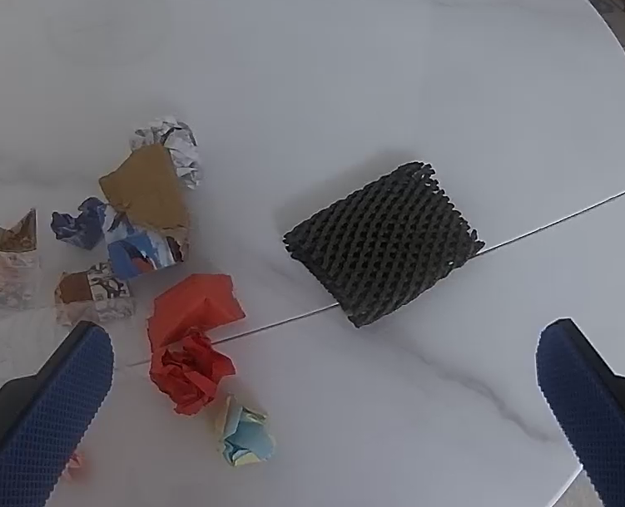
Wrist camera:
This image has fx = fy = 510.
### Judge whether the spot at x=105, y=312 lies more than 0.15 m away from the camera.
yep

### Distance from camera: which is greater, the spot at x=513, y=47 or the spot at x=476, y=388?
the spot at x=513, y=47

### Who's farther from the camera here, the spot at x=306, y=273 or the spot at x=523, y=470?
the spot at x=306, y=273

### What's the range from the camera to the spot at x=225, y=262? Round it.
approx. 0.40 m

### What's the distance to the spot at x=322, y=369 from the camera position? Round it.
approx. 0.36 m

